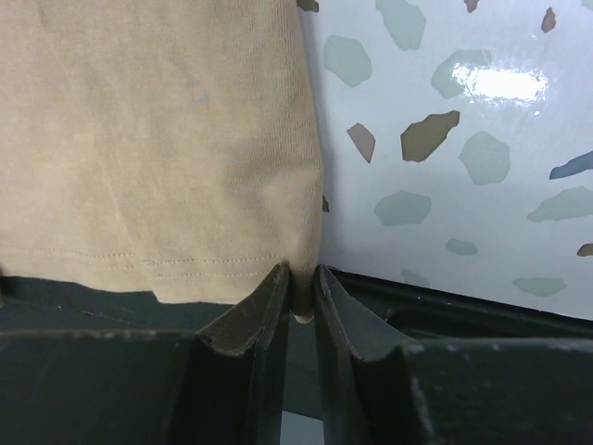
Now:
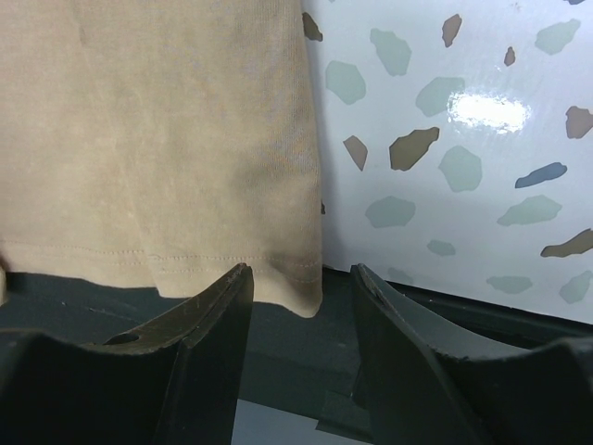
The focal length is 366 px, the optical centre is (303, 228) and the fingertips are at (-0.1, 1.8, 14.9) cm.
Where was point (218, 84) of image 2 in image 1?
[199, 69]
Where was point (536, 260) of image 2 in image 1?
[571, 260]
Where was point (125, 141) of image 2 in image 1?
[104, 137]
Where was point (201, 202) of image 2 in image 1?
[193, 202]
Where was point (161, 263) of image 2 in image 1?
[157, 269]
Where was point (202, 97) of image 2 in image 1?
[183, 85]
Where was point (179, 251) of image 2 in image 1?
[174, 255]
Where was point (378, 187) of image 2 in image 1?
[388, 181]
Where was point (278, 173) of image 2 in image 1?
[273, 168]
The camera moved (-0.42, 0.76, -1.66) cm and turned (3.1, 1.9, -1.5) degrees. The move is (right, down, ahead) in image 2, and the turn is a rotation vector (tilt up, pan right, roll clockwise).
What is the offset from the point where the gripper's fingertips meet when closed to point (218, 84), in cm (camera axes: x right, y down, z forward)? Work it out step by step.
In image 1: (199, 69)
Lens distortion: small
With the camera's turn undone = (199, 69) rotated by (-3.1, -1.9, 1.5) degrees = (192, 88)
Parallax in x = 192 - 218 = -26 px
Pixels from centre = 192 - 303 = -111 px
Depth = (focal length * move right - pixels from centre * move ahead) / parallax = (366 * (-0.42) - (-111) * (-1.66)) / (-26) = (-153.72 - 184.26) / (-26) = -337.98 / (-26) = 13.0 cm
Right of the camera = (x - centre x) * depth / focal length = (218 - 303) * 13.0 / 366 = -3.0 cm
Down from the camera = (y - centre y) * depth / focal length = (84 - 228) * 13.0 / 366 = -5.1 cm
From the fingertips = (right, down, depth) - fingertips = (-3.0, -5.1, 13.0) - (-0.1, 1.8, 14.9) = (-2.9, -6.9, -1.9) cm
Would closing now pinch that exact spot? no
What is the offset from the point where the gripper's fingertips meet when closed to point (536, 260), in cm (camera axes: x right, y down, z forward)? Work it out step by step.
In image 1: (571, 260)
Lens distortion: small
With the camera's turn undone = (571, 260) rotated by (-3.1, -1.9, 1.5) degrees = (553, 286)
Parallax in y = 286 - 260 = 26 px
Pixels from centre = 286 - 228 = 58 px
Depth = (focal length * move down - pixels from centre * move ahead) / parallax = (366 * 0.76 - 58 * (-1.66)) / 26 = (278.16 - (-96.28)) / 26 = 374.44 / 26 = 14.4 cm
Right of the camera = (x - centre x) * depth / focal length = (536 - 303) * 14.4 / 366 = 9.2 cm
Down from the camera = (y - centre y) * depth / focal length = (260 - 228) * 14.4 / 366 = 1.3 cm
From the fingertips = (right, down, depth) - fingertips = (9.2, 1.3, 14.4) - (-0.1, 1.8, 14.9) = (9.3, -0.5, -0.5) cm
Would closing now pinch that exact spot? no
